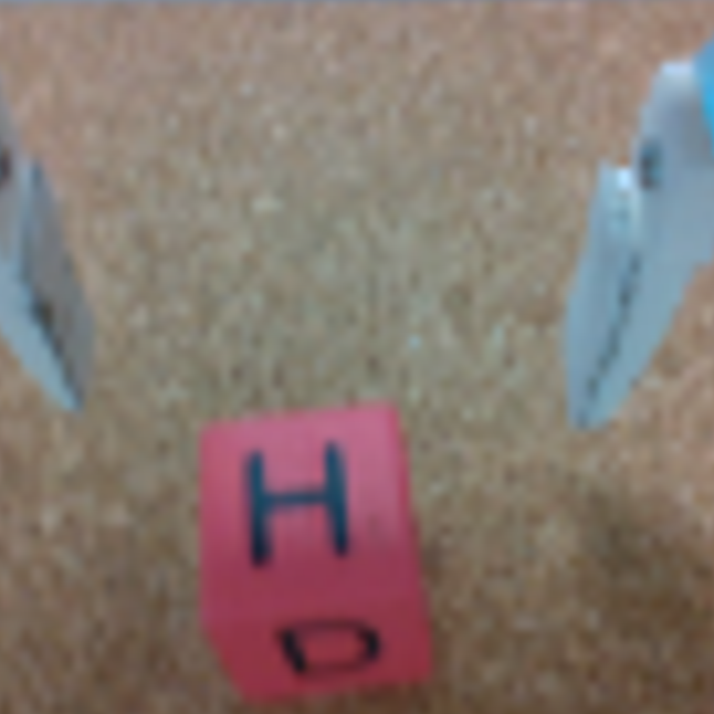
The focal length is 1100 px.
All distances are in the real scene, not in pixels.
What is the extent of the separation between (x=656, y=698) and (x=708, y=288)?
0.309 ft

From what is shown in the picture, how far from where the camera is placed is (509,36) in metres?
0.299

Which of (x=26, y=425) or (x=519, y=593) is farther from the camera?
(x=26, y=425)

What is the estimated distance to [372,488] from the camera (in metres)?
0.182

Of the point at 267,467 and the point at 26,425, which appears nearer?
the point at 267,467

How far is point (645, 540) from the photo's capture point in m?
0.211

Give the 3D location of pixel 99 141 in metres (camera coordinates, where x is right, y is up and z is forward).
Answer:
(-0.068, 0.057, 0.290)

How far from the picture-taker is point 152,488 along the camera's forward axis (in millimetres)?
229

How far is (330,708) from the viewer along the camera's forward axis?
0.649ft

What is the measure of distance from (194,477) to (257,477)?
5.0cm

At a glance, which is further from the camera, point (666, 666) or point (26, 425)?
point (26, 425)

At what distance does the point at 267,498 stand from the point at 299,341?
0.235ft

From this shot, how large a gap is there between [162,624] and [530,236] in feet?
0.398

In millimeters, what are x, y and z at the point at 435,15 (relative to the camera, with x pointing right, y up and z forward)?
(22, 95, 306)

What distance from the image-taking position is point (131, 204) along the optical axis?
276 millimetres

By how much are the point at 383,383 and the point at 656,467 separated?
0.059 m

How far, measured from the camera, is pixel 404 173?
0.273m

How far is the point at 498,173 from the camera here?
271 mm

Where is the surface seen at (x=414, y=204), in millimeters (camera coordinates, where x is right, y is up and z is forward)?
(14, 37, 267)

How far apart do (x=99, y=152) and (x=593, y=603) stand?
170mm

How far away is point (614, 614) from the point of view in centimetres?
20.3

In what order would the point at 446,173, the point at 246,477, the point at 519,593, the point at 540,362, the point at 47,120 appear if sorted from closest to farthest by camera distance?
the point at 246,477, the point at 519,593, the point at 540,362, the point at 446,173, the point at 47,120

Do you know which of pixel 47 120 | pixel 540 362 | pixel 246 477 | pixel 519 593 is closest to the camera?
pixel 246 477
